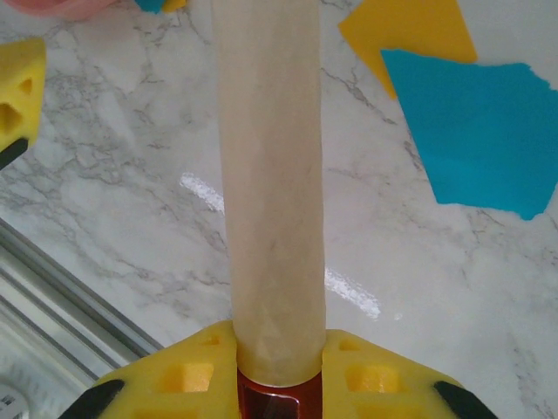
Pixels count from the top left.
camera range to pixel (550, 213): 156 millimetres.
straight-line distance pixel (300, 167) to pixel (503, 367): 183 millimetres.
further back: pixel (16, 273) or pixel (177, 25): Pixel (16, 273).
